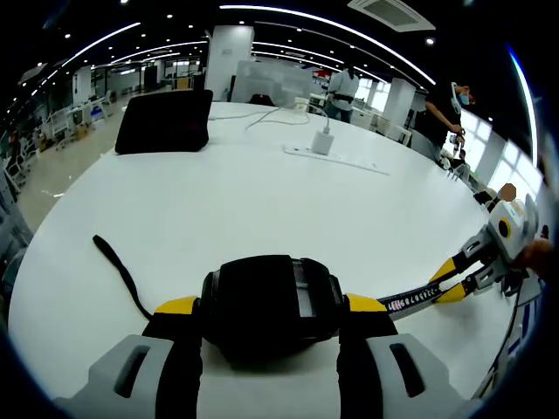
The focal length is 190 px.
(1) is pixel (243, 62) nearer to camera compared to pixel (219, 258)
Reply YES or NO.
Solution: NO
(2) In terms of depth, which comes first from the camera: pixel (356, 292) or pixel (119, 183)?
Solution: Of pixel (356, 292) and pixel (119, 183), the one in front from the camera's view is pixel (356, 292).
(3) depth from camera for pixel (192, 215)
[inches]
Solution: The z-distance from the camera to pixel (192, 215) is 8.6 inches.
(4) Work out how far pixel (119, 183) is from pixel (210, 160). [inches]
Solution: Straight-line distance, pixel (119, 183) to pixel (210, 160): 7.1 inches.
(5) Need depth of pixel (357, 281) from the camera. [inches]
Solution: The camera is separated from pixel (357, 281) by 7.2 inches.
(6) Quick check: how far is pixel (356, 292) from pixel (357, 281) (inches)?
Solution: Pixel (356, 292) and pixel (357, 281) are 0.6 inches apart.
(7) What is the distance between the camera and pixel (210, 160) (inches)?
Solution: The depth of pixel (210, 160) is 12.7 inches.
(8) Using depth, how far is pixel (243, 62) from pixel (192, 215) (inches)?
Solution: Straight-line distance, pixel (243, 62) to pixel (192, 215): 41.0 inches.
